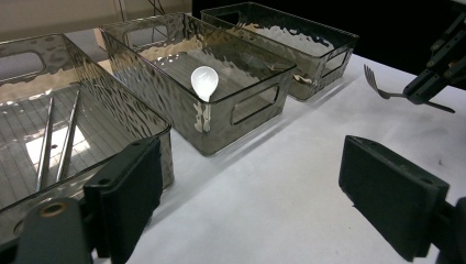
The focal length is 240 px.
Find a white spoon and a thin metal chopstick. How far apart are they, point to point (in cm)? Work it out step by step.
White spoon: at (204, 76), depth ≈ 37.6 cm
Thin metal chopstick: at (65, 156), depth ≈ 25.8 cm
Difference across the image ≈ 18.0 cm
Depth difference = 37.6 - 25.8 = 11.8 cm
Distance = √(difference across the image² + depth difference²) = √(18.0² + 11.8²) = 21.5 cm
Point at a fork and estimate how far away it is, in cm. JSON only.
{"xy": [437, 106], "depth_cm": 38.9}
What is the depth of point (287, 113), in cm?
35.5
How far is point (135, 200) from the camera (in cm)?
7.4
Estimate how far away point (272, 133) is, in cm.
31.9
